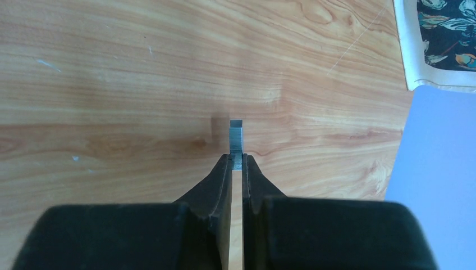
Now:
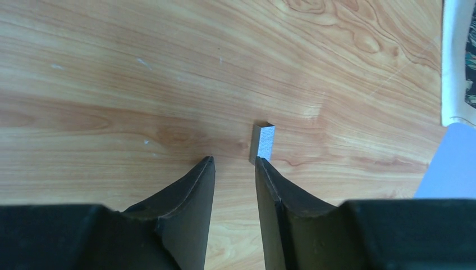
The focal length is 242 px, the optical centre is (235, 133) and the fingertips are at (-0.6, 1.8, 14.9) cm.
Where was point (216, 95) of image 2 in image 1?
[154, 91]
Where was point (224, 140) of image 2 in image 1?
[176, 141]
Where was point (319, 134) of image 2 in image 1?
[285, 118]
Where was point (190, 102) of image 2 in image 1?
[122, 104]
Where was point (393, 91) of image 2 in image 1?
[354, 61]
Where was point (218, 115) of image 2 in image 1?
[161, 113]
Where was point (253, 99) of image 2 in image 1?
[201, 89]
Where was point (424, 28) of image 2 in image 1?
out of view
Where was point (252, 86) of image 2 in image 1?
[197, 75]
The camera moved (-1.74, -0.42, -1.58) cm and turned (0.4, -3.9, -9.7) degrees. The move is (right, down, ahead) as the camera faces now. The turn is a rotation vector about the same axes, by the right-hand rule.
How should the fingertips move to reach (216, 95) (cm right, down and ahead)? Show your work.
Same point in image 1: (154, 91)
Lens distortion: small
Without the rotation = (154, 91) rotated by (-0.4, 3.9, 9.7) degrees = (180, 82)
Parallax in x = 180 − 216 = -36 px
Pixels from centre = 180 − 235 = -55 px
Depth = (focal length × move right − pixels from centre × move ahead) ÷ parallax = (242 × (-1.74) − (-55) × (-1.58)) ÷ (-36) = (-421.08 − 86.9) ÷ (-36) = -507.98 ÷ (-36) = 14.1 cm
Right of the camera = (x − centre x) × depth ÷ focal length = (216 − 235) × 14.1 ÷ 242 = -1.1 cm
Down from the camera = (y − centre y) × depth ÷ focal length = (95 − 133) × 14.1 ÷ 242 = -2.2 cm
From the fingertips = (right, down, depth) − fingertips = (-1.1, -2.2, 14.1) − (-0.6, 1.8, 14.9) = (-0.5, -4.0, -0.8) cm
Between the fingers? no
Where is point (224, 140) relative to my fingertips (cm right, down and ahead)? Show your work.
Same point in image 1: (176, 141)
Lens distortion: small
Without the rotation = (176, 141) rotated by (-0.4, 3.9, 9.7) degrees = (192, 134)
Parallax in x = 192 − 224 = -32 px
Pixels from centre = 192 − 235 = -43 px
Depth = (focal length × move right − pixels from centre × move ahead) ÷ parallax = (242 × (-1.74) − (-43) × (-1.58)) ÷ (-32) = (-421.08 − 67.94) ÷ (-32) = -489.02 ÷ (-32) = 15.3 cm
Right of the camera = (x − centre x) × depth ÷ focal length = (224 − 235) × 15.3 ÷ 242 = -0.7 cm
Down from the camera = (y − centre y) × depth ÷ focal length = (140 − 133) × 15.3 ÷ 242 = 0.4 cm
From the fingertips = (right, down, depth) − fingertips = (-0.7, 0.4, 15.3) − (-0.6, 1.8, 14.9) = (-0.1, -1.4, 0.4) cm
Between the fingers? maybe
